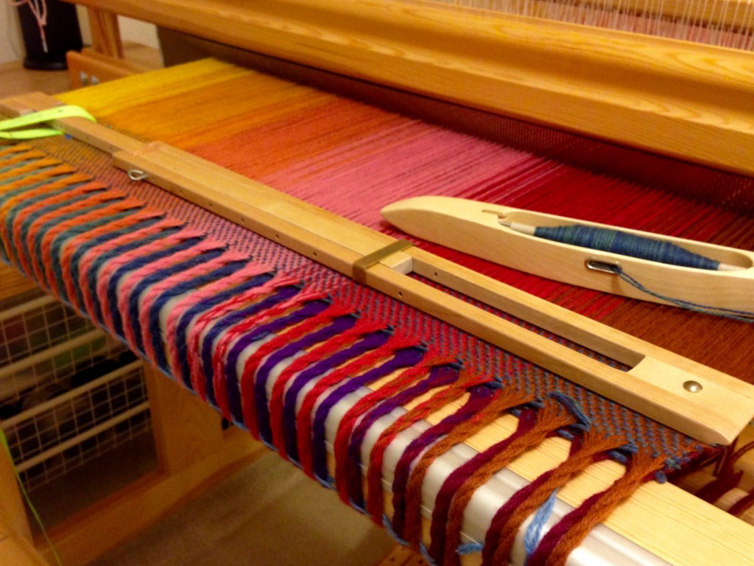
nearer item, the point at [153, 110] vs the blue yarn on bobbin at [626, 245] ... The blue yarn on bobbin at [626, 245]
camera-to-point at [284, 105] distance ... 91cm
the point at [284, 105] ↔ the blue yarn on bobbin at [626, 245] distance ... 37cm
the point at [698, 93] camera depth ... 67cm
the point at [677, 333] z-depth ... 59cm
